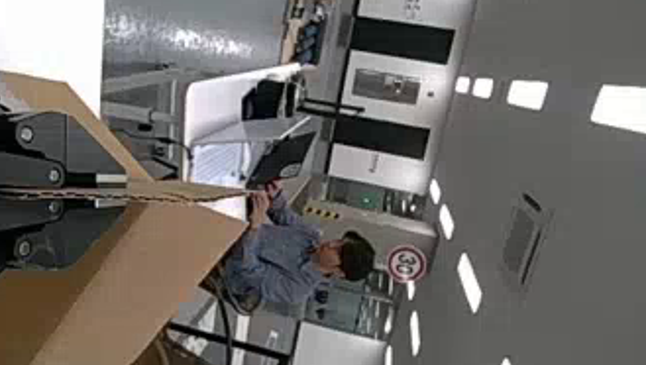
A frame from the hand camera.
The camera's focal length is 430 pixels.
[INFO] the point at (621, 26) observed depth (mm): 3283
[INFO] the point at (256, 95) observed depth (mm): 1482
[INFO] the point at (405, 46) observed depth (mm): 9444
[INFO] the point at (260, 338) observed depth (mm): 8129
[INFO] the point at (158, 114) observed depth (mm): 1164
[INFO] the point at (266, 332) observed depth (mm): 8455
